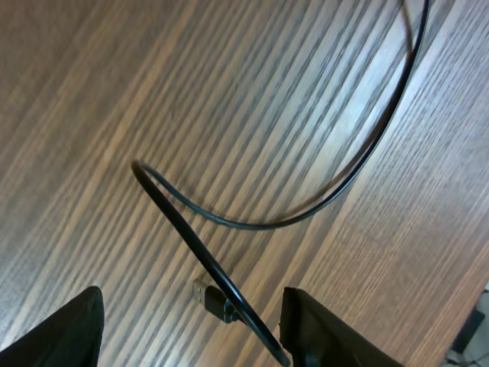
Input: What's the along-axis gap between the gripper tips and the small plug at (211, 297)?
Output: 6.8 cm more.
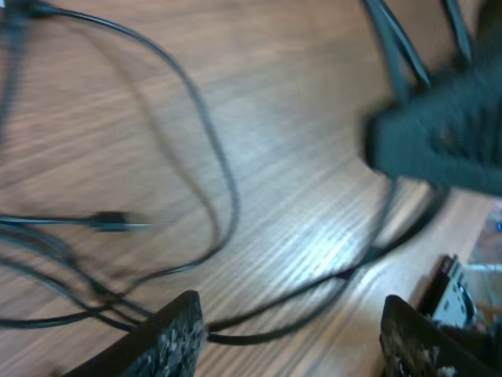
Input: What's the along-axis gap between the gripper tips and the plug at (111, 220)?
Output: 10.8 cm more.
